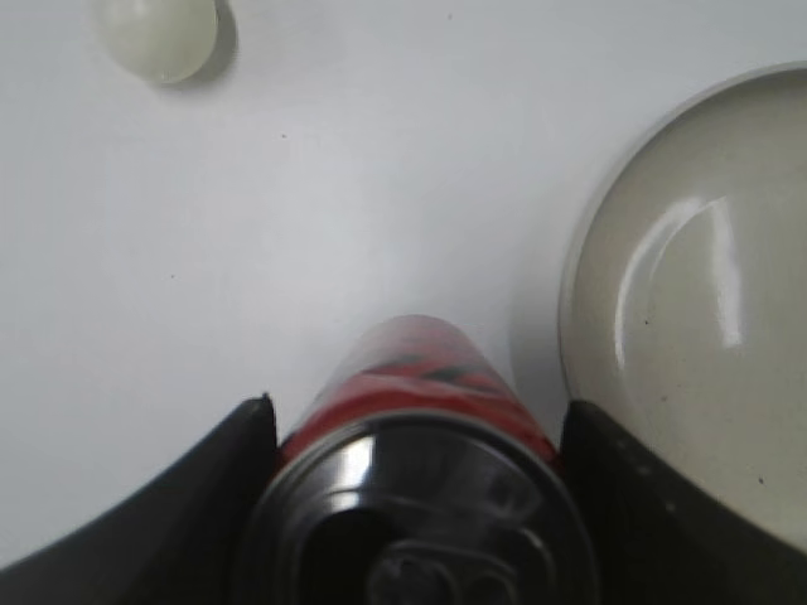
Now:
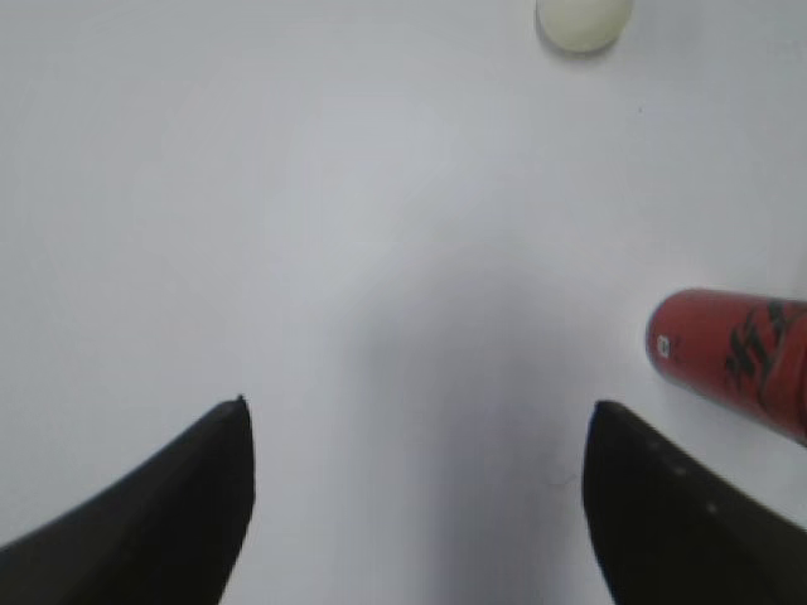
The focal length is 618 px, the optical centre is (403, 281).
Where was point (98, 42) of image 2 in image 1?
out of view
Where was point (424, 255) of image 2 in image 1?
[62, 357]
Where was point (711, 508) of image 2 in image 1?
on the gripper
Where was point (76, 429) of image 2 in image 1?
out of view
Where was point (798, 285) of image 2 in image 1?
[530, 304]
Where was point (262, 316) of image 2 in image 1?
out of view
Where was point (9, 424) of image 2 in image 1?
out of view
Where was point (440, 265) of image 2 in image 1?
[86, 366]
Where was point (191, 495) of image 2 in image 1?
on the gripper
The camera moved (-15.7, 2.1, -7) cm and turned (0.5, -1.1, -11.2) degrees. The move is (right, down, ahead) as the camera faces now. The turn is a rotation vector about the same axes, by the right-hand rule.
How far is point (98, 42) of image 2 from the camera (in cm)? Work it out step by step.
Same point in image 1: out of view, so can't triangulate
Estimated depth ≈ 34.4 cm
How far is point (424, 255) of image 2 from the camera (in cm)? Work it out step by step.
Same point in image 1: (62, 357)
Lens distortion: small
Corrected for the turn = (62, 357) rotated by (-0.5, 1.1, 11.2) degrees = (68, 296)
Shift in x = 68 - 424 = -356 px
Pixels from centre = 68 - 403 = -335 px
Depth = (focal length × move right - pixels from centre × move ahead) / shift = (618 × (-15.7) - (-335) × (-7)) / (-356) = (-9702.6 - 2345) / (-356) = -12047.6 / (-356) = 33.8 cm
